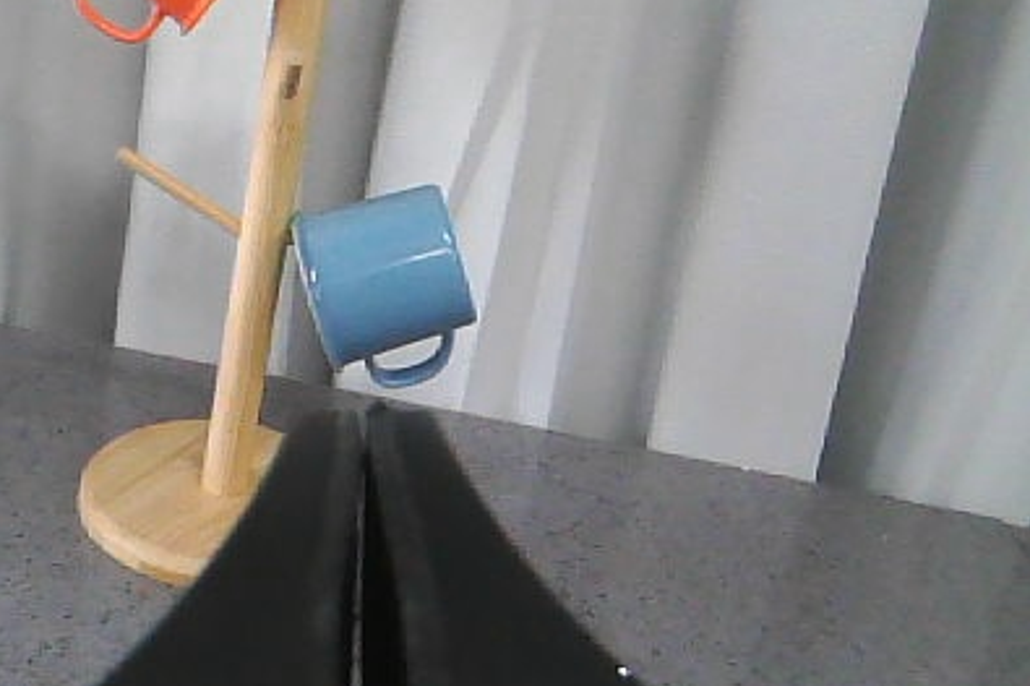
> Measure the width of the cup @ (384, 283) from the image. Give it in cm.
Approximately 6.6 centimeters
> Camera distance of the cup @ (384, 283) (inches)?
Approximately 21.5 inches
